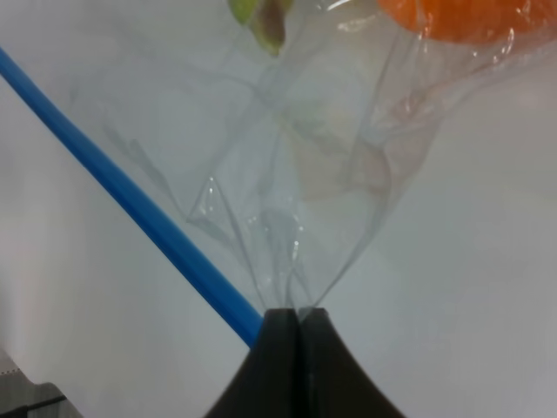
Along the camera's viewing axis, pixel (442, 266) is 229 millimeters out.
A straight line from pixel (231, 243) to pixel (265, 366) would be 234 millimeters long.
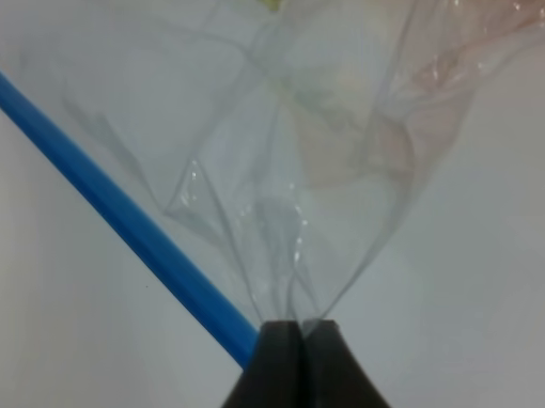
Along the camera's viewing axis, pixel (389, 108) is 251 millimeters out.
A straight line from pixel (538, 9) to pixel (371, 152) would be 78 millimeters long.
